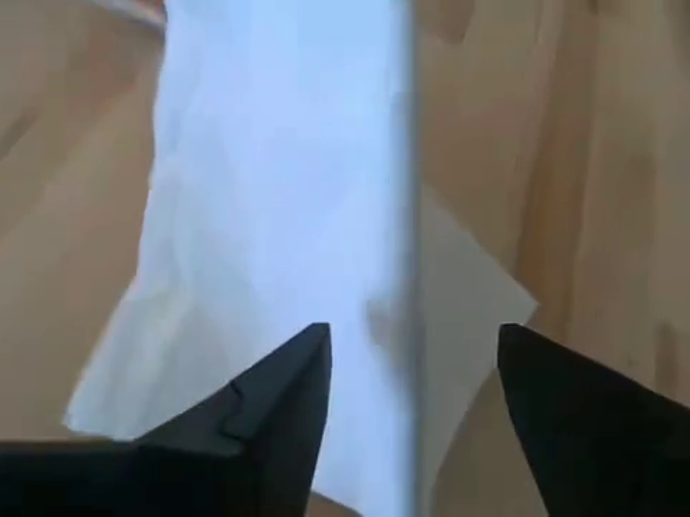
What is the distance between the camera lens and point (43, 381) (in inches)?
6.13

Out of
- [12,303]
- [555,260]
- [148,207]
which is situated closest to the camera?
[12,303]

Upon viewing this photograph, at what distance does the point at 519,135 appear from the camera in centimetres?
25.0

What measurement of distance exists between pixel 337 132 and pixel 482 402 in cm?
13.4

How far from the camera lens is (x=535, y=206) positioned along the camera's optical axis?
231mm

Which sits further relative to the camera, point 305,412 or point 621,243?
point 621,243

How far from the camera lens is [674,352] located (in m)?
0.211

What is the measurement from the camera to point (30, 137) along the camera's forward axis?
0.191m

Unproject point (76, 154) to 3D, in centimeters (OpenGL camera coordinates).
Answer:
(-10.8, 4.2, -19.2)

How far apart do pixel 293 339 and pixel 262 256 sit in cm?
9.7

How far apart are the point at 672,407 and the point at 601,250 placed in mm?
186

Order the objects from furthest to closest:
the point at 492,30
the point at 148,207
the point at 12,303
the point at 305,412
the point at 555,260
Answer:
the point at 492,30, the point at 555,260, the point at 148,207, the point at 12,303, the point at 305,412

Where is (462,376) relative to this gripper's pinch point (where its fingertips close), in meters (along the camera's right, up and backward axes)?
(0.031, -0.028, -0.076)

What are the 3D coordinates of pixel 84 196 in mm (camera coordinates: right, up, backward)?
(-101, 24, -185)

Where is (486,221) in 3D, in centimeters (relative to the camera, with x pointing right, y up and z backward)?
(6.8, 1.8, -22.0)

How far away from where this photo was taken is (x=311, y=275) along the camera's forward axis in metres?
0.186

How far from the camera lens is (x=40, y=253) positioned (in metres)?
0.173

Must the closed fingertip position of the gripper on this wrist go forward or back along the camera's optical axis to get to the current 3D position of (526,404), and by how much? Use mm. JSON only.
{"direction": "back", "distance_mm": 22}

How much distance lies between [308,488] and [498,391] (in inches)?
4.84

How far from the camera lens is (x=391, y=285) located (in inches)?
7.48

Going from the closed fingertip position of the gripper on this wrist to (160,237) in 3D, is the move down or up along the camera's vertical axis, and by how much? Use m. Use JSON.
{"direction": "up", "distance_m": 0.028}

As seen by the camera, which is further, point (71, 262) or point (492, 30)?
point (492, 30)

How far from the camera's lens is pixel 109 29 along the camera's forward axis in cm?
22.2

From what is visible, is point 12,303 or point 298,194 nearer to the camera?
point 12,303

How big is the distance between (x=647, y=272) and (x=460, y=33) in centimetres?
17.2

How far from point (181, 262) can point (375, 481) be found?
0.108 metres

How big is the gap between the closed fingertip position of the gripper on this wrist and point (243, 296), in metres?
0.089
